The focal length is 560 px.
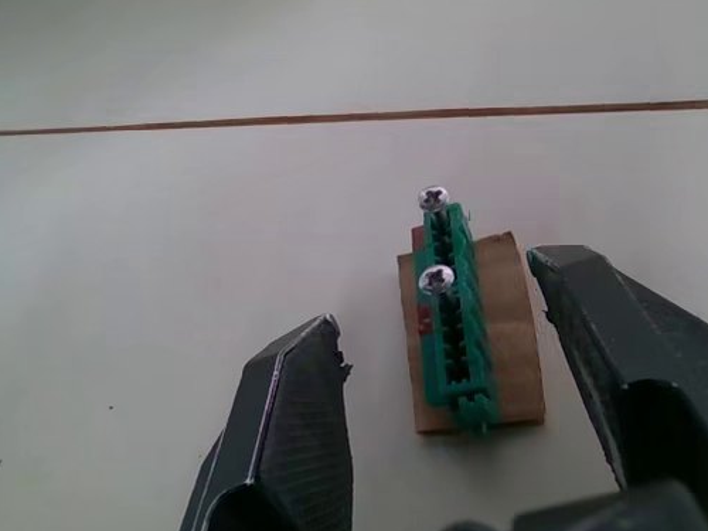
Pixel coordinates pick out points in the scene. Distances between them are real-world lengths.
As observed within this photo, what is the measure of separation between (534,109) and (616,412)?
0.100 m

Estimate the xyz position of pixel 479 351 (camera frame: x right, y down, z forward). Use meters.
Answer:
(0.021, 0.014, 0.092)

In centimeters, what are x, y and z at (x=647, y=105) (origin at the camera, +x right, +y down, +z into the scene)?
(7.1, -3.8, 13.1)

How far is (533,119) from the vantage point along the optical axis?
0.457 ft

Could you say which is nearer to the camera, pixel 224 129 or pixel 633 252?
pixel 633 252

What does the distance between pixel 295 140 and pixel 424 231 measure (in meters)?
0.068

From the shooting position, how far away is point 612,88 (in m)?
0.137

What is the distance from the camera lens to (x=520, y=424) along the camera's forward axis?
0.102m

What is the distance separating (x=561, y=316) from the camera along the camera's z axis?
77 millimetres

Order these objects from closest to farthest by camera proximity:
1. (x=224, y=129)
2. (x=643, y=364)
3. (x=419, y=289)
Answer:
(x=643, y=364) < (x=419, y=289) < (x=224, y=129)

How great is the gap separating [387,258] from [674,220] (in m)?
0.062

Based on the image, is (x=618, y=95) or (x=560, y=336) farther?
(x=618, y=95)

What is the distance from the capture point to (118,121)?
0.208 metres

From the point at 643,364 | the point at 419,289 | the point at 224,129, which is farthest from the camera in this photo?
the point at 224,129

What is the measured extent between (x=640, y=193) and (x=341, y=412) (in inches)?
3.13

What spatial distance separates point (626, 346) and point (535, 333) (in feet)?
0.173

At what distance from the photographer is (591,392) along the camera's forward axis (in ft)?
0.229

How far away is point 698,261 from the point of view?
0.105m

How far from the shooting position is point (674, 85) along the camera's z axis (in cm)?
13.2

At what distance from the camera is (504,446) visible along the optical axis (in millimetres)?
101

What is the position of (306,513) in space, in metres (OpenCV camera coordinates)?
(-0.006, 0.031, 0.068)

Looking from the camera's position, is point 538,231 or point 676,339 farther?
point 538,231
